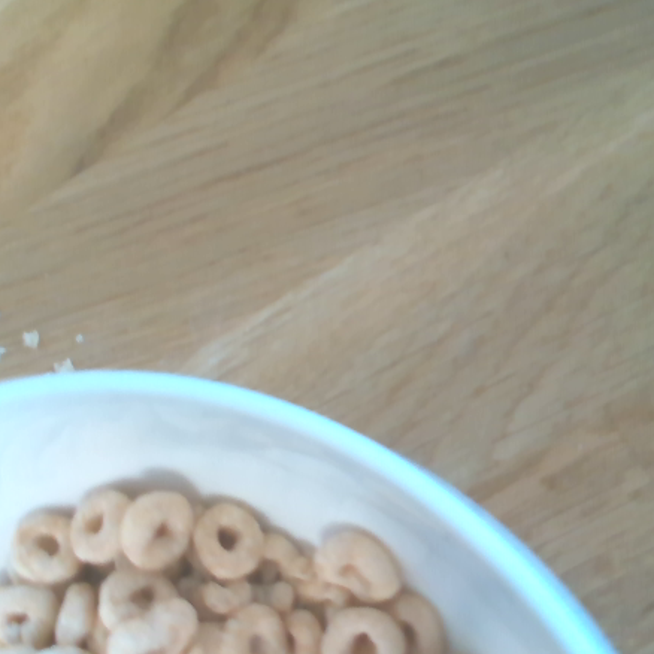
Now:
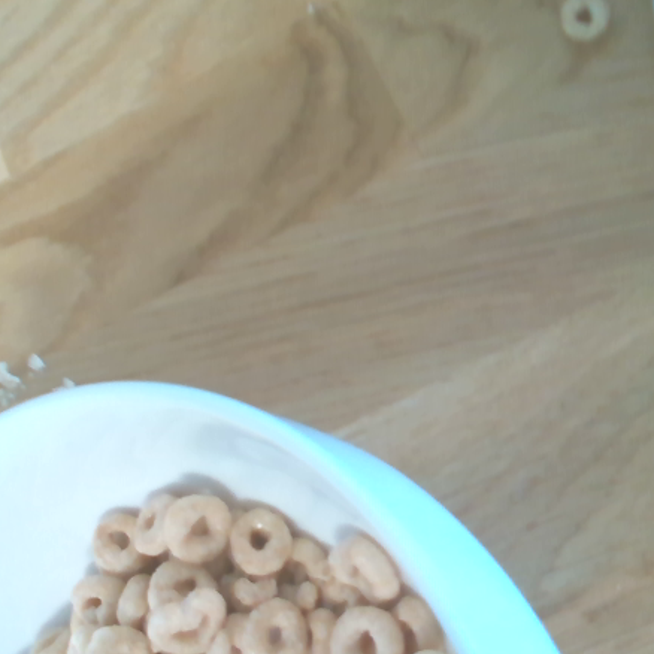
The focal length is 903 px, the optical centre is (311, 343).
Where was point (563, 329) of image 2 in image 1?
[500, 168]
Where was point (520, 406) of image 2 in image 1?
[460, 262]
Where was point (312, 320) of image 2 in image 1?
[225, 192]
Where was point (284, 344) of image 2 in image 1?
[196, 222]
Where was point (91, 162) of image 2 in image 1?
out of view
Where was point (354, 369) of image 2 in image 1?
[276, 242]
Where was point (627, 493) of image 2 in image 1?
[586, 343]
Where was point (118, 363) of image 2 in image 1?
[20, 263]
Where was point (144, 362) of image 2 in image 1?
[47, 258]
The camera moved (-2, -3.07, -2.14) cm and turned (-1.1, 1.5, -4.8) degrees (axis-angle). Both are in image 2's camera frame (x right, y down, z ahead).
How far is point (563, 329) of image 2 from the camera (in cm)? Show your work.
Same point in image 1: (500, 168)
Lens distortion: small
Corrected for the turn = (500, 168) rotated by (1.1, -1.5, 4.8) degrees = (491, 166)
Parallax in y = 166 − 329 = -163 px
Pixels from centre = 166 − 343 = -177 px
Depth = (focal length × move down − pixels from centre × move ahead) ÷ parallax = (903 × (-3.07) − (-177) × (-2.14)) ÷ (-163) = (-2772.21 − 378.78) ÷ (-163) = -3150.99 ÷ (-163) = 19.3 cm
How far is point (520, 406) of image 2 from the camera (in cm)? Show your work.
Same point in image 1: (460, 262)
Lens distortion: small
Corrected for the turn = (460, 262) rotated by (1.1, -1.5, 4.8) degrees = (443, 257)
Parallax in y = 257 − 406 = -149 px
Pixels from centre = 257 − 343 = -86 px
Depth = (focal length × move down − pixels from centre × move ahead) ÷ parallax = (903 × (-3.07) − (-86) × (-2.14)) ÷ (-149) = (-2772.21 − 184.04) ÷ (-149) = -2956.25 ÷ (-149) = 19.8 cm
